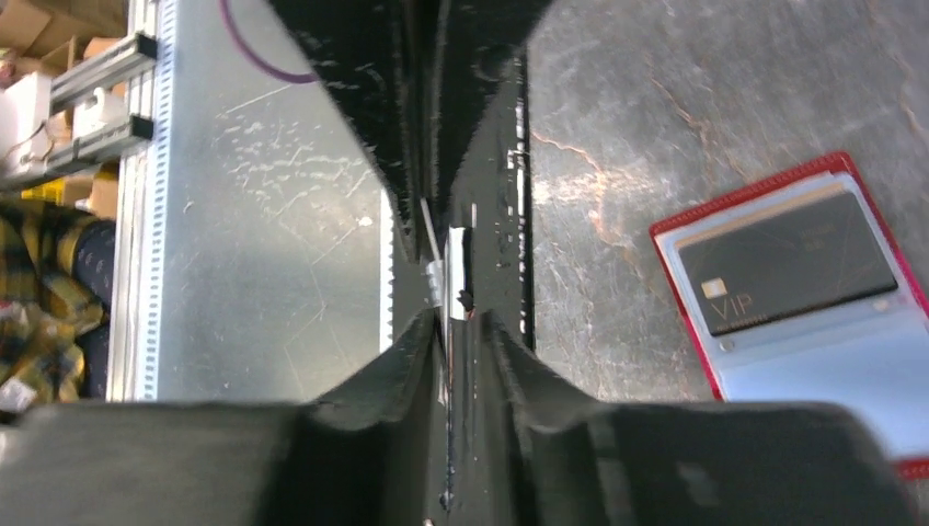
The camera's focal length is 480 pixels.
In which horizontal direction in the image should the gripper be moved to line up with the card holder at 801,298?

right

From the wrist camera's view, toward which side should the dark card be moved to get in line with the gripper?

left

Is advancing the gripper 14 cm too little to take its fingertips up to the card holder at 801,298?

no

